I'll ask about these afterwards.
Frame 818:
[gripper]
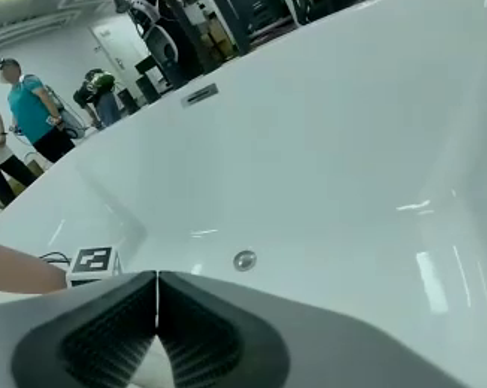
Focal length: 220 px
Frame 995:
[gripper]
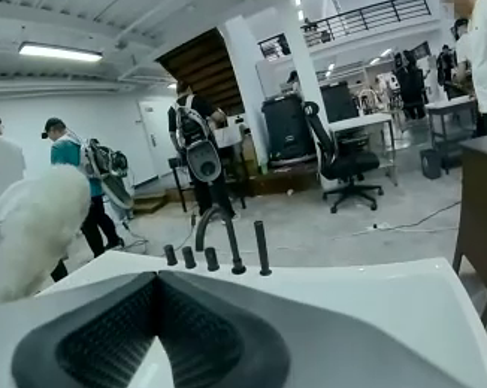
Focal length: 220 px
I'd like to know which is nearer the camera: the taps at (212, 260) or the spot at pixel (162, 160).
taps at (212, 260)
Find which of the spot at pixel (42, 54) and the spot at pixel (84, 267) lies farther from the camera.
spot at pixel (42, 54)
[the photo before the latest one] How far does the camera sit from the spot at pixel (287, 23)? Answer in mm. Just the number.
2462
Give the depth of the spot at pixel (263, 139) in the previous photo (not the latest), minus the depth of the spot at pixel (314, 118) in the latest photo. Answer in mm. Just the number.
-1789
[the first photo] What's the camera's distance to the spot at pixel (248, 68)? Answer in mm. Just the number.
484
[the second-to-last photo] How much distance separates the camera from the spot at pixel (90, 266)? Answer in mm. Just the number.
230
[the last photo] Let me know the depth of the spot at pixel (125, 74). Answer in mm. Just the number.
3161
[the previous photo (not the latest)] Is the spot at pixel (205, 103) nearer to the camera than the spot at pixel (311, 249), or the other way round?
spot at pixel (205, 103)
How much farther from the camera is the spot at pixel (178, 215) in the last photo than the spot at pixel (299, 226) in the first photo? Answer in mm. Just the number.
2510
